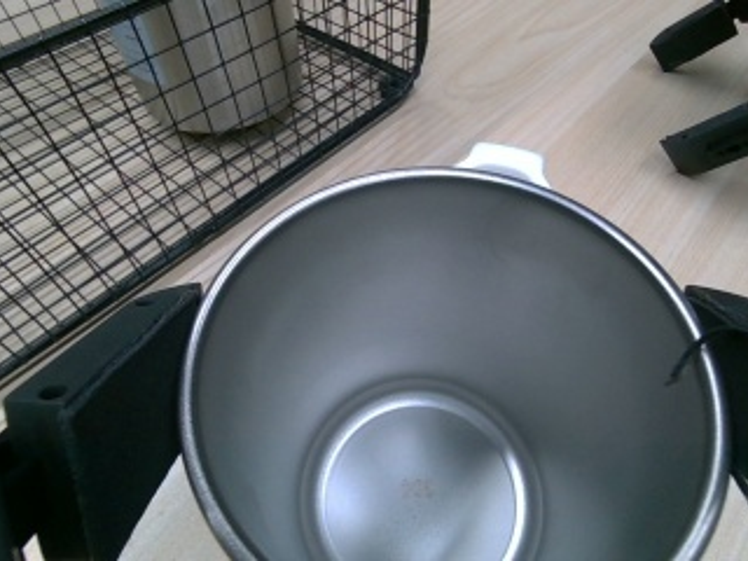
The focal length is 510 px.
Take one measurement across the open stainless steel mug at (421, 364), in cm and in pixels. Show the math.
Actual size ~ 8.7 cm
Opposite edges: (185, 364), (714, 364)
Size in the image = 714 - 185 = 529 px
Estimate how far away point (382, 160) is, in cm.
26.1
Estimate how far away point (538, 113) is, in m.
0.285
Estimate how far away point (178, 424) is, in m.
0.081
